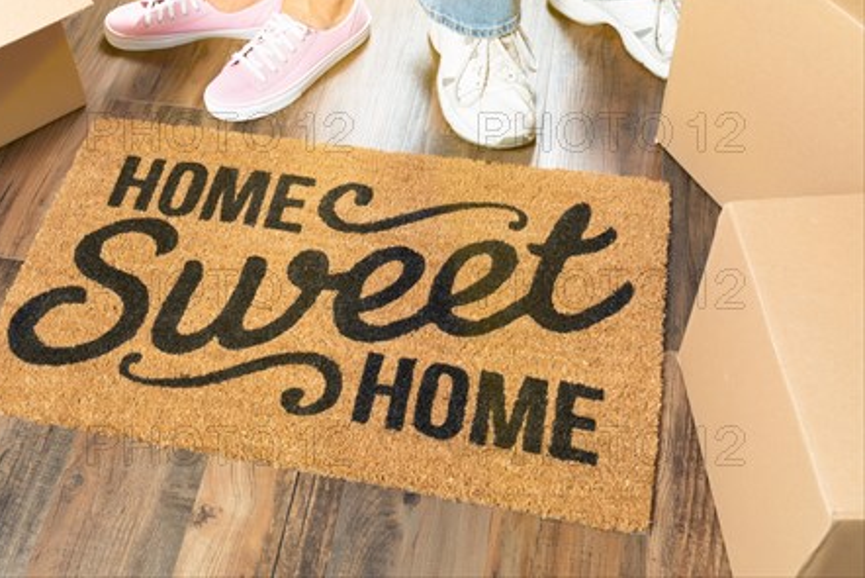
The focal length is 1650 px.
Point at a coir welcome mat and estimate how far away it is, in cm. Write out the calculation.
Position in the image: (351, 320)
Edges: (22, 279), (656, 355)
Span in the image = sqrt((656 - 22)^2 + (355 - 279)^2) = 639 px
Actual span: about 74.5 cm
Distance = focal length * actual span / span in the image = 1650 * 74.5 / 639 = 192.4 cm
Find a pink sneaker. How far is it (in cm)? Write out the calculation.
Position in the image: (184, 18)
Edges: (104, 26), (280, 8)
Span in the image = sqrt((280 - 104)^2 + (26 - 8)^2) = 177 px
Actual span: about 24.5 cm
Distance = focal length * actual span / span in the image = 1650 * 24.5 / 177 = 228.4 cm
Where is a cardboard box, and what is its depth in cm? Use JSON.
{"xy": [768, 73], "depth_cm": 182.8}
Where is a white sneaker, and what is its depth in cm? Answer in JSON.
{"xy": [627, 20], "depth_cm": 216.4}
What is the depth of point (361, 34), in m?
2.237
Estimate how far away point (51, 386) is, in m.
1.900
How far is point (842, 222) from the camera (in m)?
1.661
